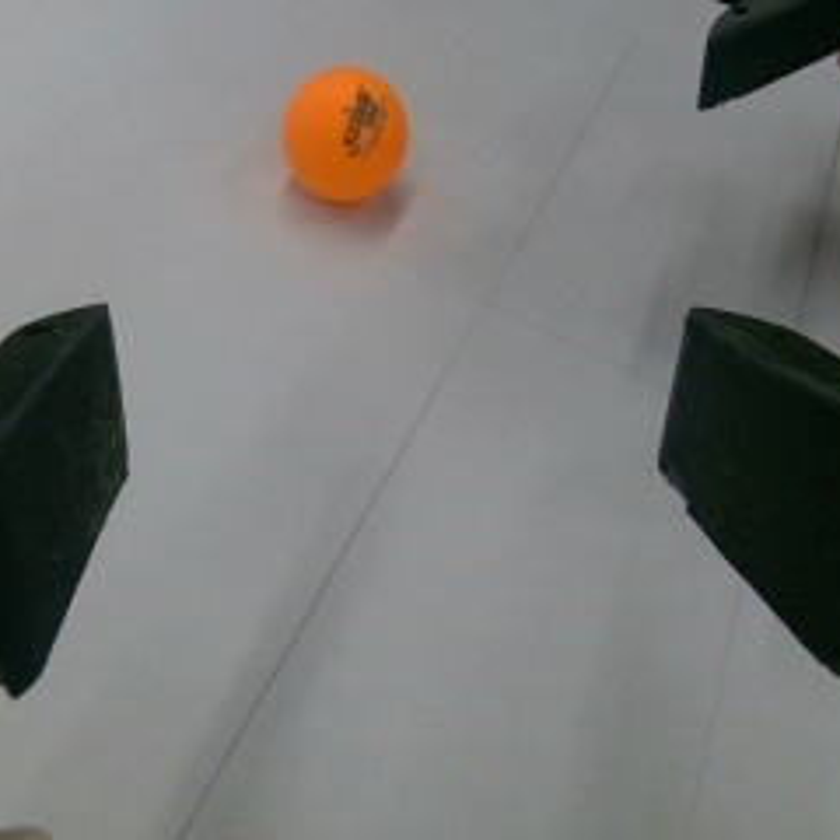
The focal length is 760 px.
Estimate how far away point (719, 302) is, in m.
0.251
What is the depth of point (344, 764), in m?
0.158
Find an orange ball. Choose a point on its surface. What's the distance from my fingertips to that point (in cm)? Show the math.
Where the fingertips would meet: at (379, 387), depth ≈ 10.8 cm
Orange ball: at (344, 138), depth ≈ 22.4 cm
Ahead = object depth − fingertip depth = 22.4 − 10.8 = 11.6 cm
Right of the fingertips ≈ -0.5 cm
Down from the fingertips ≈ -7.9 cm
Total distance = √(ahead² + right² + down²) = √(11.6² + (-0.5)² + (-7.9)²) = 14.0 cm
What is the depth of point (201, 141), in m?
0.263
